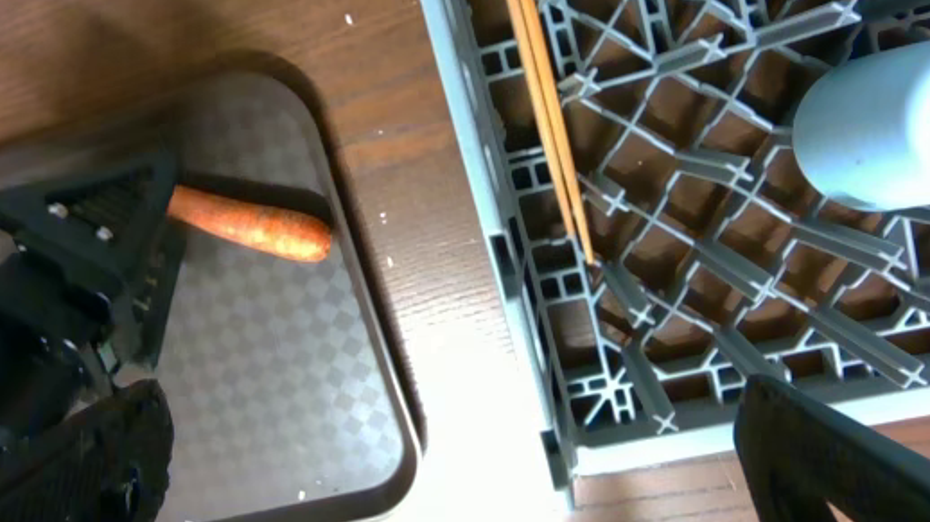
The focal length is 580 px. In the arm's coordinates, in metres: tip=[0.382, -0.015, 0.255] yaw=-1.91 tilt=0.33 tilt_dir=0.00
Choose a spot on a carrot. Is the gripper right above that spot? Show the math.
Carrot: at (275, 232)
Where the gripper would land: (483, 249)
Offset right in the picture ≈ -0.127 m
Offset up in the picture ≈ -0.008 m, after correcting for the viewing angle (in raw pixels, the point is above the landing spot)
Picture right, in the arm's axes = (cos(yaw), sin(yaw)) = (cos(-1.91), sin(-1.91)) = (-0.333, -0.943)
Picture up, in the arm's axes = (-sin(yaw), cos(yaw)) = (0.943, -0.333)
Move = offset right * picture right + offset up * picture up = -0.127 * (-0.333, -0.943) + (-0.008) * (0.943, -0.333) = (0.035, 0.122) m
Target = tip + move = (0.382, -0.015) + (0.035, 0.122) = (0.417, 0.107) m
Length of the move = sqrt(0.035^2 + 0.122^2) = 0.127 m
Lined up (within 0.02 m)? 0.127 >= 0.02, so no
